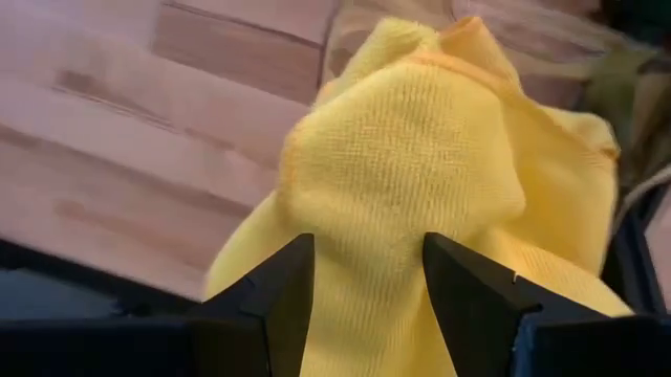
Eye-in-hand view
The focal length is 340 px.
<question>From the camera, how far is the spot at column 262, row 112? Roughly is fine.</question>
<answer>26cm.</answer>
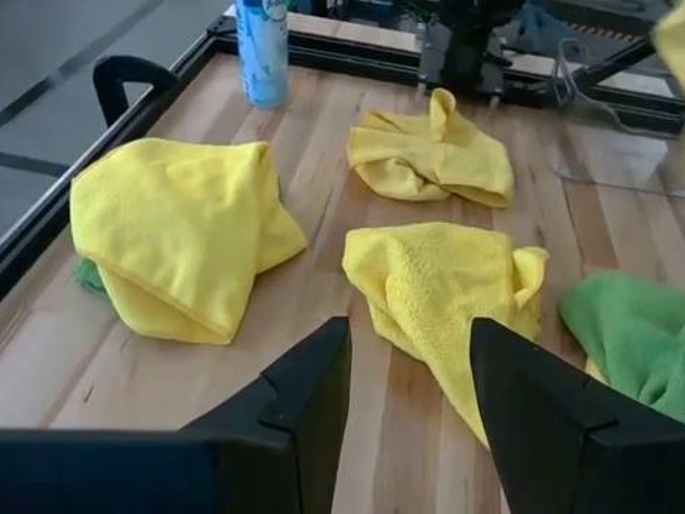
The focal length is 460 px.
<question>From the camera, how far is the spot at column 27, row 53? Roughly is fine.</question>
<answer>241cm.</answer>
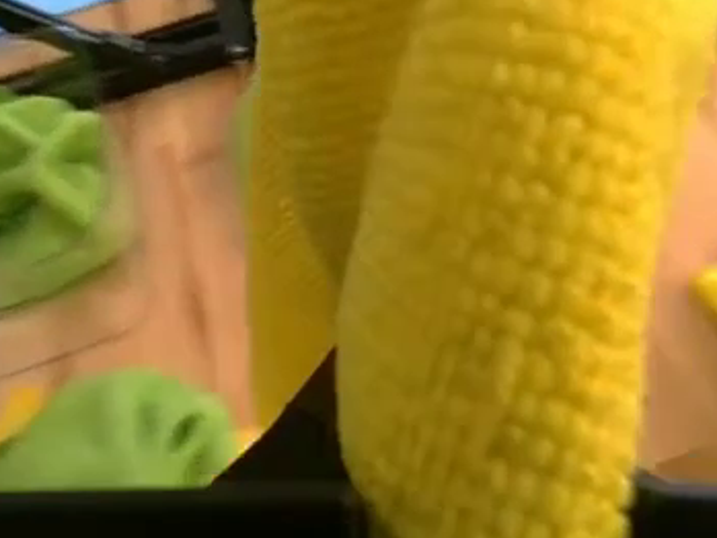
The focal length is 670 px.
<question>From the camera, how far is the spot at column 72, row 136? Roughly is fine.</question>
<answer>49cm.</answer>
